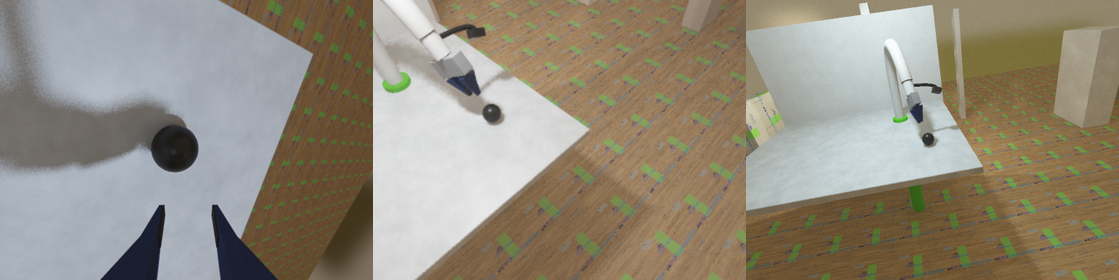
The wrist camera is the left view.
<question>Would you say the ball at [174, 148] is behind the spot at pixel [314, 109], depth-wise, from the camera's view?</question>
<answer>no</answer>
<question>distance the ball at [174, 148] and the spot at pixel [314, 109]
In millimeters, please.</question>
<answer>1956</answer>
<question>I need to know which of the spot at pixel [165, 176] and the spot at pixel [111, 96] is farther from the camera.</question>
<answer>spot at pixel [165, 176]</answer>
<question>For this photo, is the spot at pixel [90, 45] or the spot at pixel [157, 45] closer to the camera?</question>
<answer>spot at pixel [90, 45]</answer>
